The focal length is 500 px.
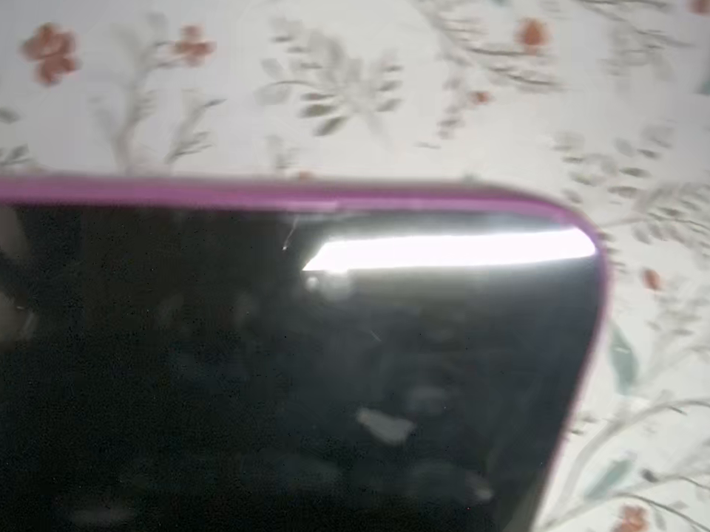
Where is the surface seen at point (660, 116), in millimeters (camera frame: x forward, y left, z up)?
(239, -116, 53)

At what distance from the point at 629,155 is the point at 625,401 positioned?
0.303 ft

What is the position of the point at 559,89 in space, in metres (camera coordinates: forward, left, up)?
(0.221, -0.073, 0.061)

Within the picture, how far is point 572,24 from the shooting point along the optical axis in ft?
0.73

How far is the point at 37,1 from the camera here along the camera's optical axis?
145 mm

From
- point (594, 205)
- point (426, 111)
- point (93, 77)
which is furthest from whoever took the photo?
point (594, 205)

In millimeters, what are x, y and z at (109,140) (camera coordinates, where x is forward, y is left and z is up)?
(152, 80, 39)

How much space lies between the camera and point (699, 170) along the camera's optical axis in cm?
24.6

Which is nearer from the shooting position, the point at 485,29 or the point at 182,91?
the point at 182,91

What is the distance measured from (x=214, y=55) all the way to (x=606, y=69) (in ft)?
0.50

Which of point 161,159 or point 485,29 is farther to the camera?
point 485,29

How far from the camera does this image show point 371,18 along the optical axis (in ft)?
0.62

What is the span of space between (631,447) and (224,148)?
19.9 cm

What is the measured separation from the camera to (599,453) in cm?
22.5

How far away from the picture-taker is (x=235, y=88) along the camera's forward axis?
170mm

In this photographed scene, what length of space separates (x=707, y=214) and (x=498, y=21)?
0.384 ft

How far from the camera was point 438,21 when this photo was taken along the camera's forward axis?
0.20 metres

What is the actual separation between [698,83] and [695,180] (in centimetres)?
3.6

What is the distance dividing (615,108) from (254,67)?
145 mm

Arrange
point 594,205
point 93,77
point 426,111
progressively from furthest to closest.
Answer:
1. point 594,205
2. point 426,111
3. point 93,77

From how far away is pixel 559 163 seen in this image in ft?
0.72

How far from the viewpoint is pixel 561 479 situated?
21.7cm

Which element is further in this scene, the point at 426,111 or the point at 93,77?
the point at 426,111
